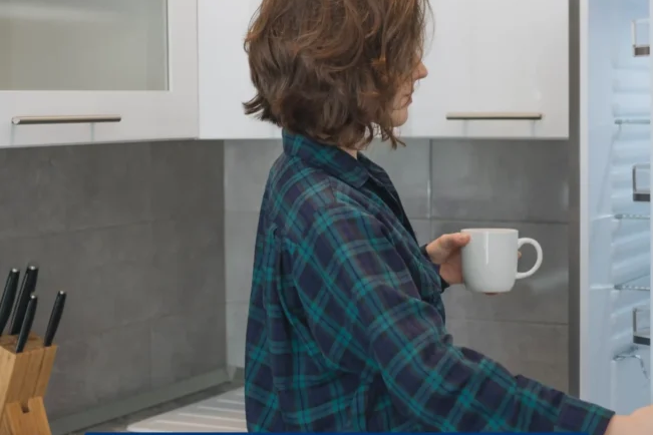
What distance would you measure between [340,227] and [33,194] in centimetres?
95

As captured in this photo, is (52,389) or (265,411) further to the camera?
(52,389)

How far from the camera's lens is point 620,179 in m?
1.80

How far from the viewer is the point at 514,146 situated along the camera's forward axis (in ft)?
7.24

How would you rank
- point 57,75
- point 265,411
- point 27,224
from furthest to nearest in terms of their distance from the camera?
point 27,224, point 57,75, point 265,411

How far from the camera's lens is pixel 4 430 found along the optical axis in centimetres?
181

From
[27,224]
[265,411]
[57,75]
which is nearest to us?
[265,411]

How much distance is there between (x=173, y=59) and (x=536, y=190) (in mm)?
766

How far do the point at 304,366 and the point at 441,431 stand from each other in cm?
18

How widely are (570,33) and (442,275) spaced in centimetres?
42

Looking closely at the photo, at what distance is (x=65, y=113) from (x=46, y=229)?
1.45ft

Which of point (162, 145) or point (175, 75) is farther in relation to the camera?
point (162, 145)

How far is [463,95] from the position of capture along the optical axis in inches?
73.4

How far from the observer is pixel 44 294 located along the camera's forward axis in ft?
6.78

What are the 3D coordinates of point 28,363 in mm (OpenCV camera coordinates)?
(-481, 236, 1819)

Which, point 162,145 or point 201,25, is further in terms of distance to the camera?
point 162,145

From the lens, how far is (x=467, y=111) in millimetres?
1862

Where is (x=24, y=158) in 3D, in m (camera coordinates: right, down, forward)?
(-0.54, -0.11, 2.01)

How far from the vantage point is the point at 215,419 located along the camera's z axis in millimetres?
2164

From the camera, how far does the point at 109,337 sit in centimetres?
222

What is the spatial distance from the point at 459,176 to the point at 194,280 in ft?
2.07

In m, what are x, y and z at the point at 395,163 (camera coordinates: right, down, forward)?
(0.14, -0.11, 2.32)

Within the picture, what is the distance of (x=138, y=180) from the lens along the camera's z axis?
2.28m
